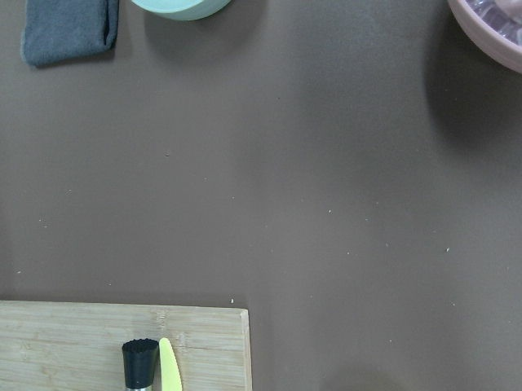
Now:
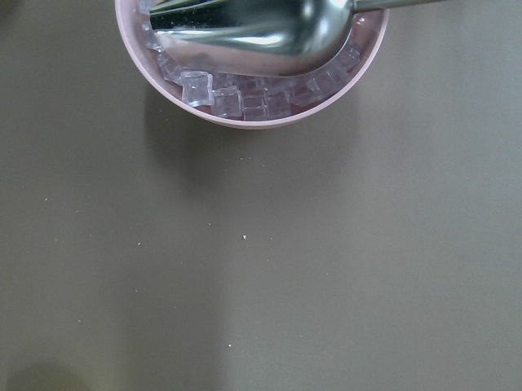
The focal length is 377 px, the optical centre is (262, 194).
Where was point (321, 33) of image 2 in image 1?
out of view
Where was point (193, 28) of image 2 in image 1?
out of view
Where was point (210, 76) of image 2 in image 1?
out of view
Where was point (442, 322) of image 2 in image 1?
out of view
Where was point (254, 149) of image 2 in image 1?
out of view
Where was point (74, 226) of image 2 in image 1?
[366, 235]
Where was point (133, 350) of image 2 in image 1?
[461, 372]
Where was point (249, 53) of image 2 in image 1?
out of view
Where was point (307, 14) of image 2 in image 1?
out of view
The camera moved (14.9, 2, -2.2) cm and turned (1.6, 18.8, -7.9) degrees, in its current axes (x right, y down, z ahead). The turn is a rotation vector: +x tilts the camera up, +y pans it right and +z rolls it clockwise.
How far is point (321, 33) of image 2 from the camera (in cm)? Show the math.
In image 1: out of view, so can't triangulate
Estimated depth ≈ 26.5 cm
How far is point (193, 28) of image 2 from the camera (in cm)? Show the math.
In image 1: out of view, so can't triangulate
Estimated depth ≈ 28.0 cm
